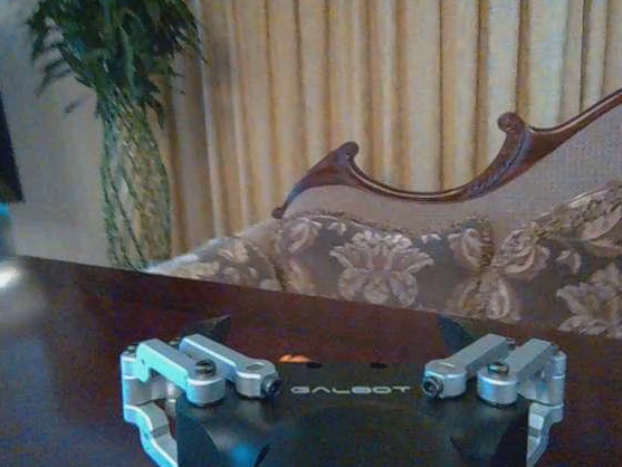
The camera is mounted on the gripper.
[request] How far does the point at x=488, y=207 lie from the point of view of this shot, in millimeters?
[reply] 1424 millimeters.
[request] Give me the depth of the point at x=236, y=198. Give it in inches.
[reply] 102.2 inches.
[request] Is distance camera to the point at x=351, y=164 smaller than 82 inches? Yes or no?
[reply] Yes.
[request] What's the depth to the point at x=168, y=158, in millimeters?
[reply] 2679 millimeters.
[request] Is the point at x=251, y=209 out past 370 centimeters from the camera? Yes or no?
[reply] No.
